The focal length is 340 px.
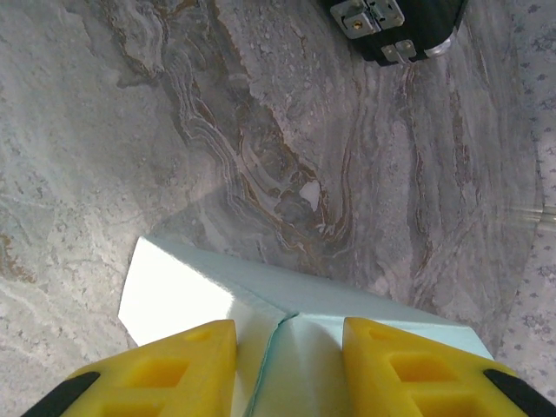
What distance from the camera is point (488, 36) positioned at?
410 mm

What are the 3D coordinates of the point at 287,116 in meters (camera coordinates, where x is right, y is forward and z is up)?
(0.003, 0.214, 0.058)

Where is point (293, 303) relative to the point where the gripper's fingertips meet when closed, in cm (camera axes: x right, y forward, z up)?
(0.2, 0.7, 0.7)

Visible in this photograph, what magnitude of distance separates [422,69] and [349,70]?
0.110m

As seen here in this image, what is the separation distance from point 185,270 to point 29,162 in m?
0.075

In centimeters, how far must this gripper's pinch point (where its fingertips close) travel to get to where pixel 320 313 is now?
1.1

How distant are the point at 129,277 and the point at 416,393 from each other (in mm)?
140

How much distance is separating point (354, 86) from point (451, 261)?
27.3 centimetres

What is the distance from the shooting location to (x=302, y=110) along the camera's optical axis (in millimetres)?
222

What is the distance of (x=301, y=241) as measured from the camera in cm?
23.7

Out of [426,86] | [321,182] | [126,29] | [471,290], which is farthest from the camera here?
[471,290]

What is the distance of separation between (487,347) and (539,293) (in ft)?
0.787

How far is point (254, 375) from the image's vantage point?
8.3 cm

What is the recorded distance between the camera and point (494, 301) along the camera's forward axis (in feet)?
1.838

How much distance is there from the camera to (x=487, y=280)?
522 millimetres

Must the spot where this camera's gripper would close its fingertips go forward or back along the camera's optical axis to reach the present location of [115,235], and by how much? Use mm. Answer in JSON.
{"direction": "forward", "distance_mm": 62}

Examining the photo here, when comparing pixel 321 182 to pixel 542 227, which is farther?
pixel 542 227

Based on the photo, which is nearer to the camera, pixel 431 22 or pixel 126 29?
pixel 126 29

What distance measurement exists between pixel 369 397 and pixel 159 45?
0.535 feet

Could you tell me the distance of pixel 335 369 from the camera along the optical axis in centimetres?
8.5

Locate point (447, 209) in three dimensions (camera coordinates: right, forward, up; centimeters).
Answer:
(19.1, 39.1, -0.1)

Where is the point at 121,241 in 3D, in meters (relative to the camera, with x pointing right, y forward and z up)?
(-0.075, 0.157, -0.015)

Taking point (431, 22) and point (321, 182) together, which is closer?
point (431, 22)

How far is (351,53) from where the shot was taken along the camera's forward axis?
0.810 ft

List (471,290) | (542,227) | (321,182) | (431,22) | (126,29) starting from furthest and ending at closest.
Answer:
(542,227)
(471,290)
(321,182)
(431,22)
(126,29)

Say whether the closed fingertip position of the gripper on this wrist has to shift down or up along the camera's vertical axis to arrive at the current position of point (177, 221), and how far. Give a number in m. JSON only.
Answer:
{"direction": "up", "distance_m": 0.029}

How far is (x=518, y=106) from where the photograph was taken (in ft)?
1.698
